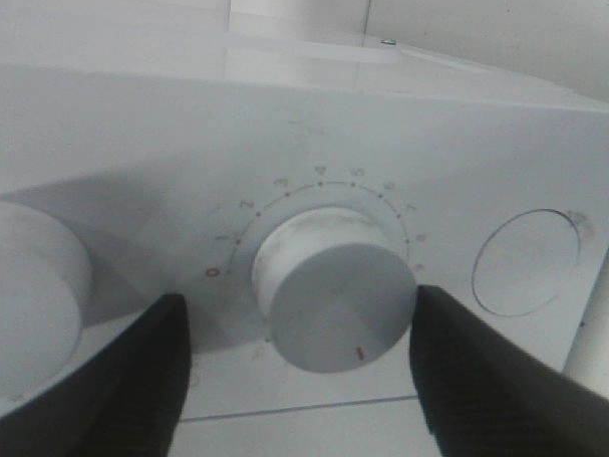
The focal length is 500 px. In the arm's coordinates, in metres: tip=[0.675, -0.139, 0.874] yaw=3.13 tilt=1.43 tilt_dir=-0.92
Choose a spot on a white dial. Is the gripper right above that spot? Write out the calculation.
White dial: at (333, 300)
Where the gripper would land: (324, 331)
Gap right in the picture ≈ 0.012 m
Gap up in the picture ≈ 0.003 m
Picture right, in the arm's axes = (cos(yaw), sin(yaw)) = (cos(3.13), sin(3.13)) = (-1.000, 0.012)
Picture up, in the arm's axes = (-sin(yaw), cos(yaw)) = (-0.012, -1.000)
Move = gap right × picture right + gap up × picture up = 0.012 × (-1.000, 0.012) + 0.003 × (-0.012, -1.000) = (-0.012, -0.003) m
Goal = tip + move = (0.675, -0.139) + (-0.012, -0.003) = (0.663, -0.142) m
Distance to move = √((-0.012)² + (-0.003)²) = 0.012 m
Lined up (within 0.02 m)? 0.012 < 0.02, so yes
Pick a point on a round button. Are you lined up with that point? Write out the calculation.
Round button: at (526, 261)
Where the gripper would land: (324, 331)
Gap right in the picture ≈ 0.004 m
Gap up in the picture ≈ 0.023 m
Picture right, in the arm's axes = (cos(yaw), sin(yaw)) = (cos(3.13), sin(3.13)) = (-1.000, 0.012)
Picture up, in the arm's axes = (-sin(yaw), cos(yaw)) = (-0.012, -1.000)
Move = gap right × picture right + gap up × picture up = 0.004 × (-1.000, 0.012) + 0.023 × (-0.012, -1.000) = (-0.004, -0.023) m
Goal = tip + move = (0.675, -0.139) + (-0.004, -0.023) = (0.671, -0.162) m
Distance to move = √((-0.004)² + (-0.023)²) = 0.023 m
Lined up (within 0.02 m)? 0.023 ≥ 0.02, so no
